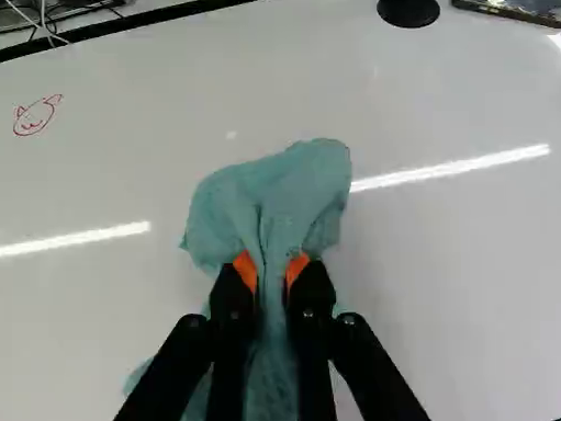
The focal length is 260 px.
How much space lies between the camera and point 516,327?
0.23 metres

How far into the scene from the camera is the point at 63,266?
271 mm

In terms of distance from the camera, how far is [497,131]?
311 mm

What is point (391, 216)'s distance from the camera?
0.28 meters

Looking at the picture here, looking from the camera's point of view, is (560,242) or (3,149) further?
(3,149)

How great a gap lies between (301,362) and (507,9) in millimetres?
539

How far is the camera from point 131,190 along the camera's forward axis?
302 millimetres

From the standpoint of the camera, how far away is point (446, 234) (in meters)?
0.27

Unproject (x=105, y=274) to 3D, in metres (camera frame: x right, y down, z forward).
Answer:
(-0.183, 0.067, 0.265)

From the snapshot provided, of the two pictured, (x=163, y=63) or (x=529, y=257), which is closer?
(x=529, y=257)

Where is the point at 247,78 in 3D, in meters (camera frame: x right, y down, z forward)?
(-0.046, -0.184, 0.360)

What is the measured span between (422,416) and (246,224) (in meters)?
0.11

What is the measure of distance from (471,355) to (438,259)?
0.08 m

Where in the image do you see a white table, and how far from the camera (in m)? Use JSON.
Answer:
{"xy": [458, 264], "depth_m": 0.258}

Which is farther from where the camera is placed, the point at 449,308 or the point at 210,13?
the point at 210,13

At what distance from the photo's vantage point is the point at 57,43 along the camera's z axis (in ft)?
1.39

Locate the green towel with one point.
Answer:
[281,194]

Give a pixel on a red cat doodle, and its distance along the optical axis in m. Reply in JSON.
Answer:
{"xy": [37, 115], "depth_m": 0.356}

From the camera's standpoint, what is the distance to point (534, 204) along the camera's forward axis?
0.28m

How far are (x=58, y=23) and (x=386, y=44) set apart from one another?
542 millimetres
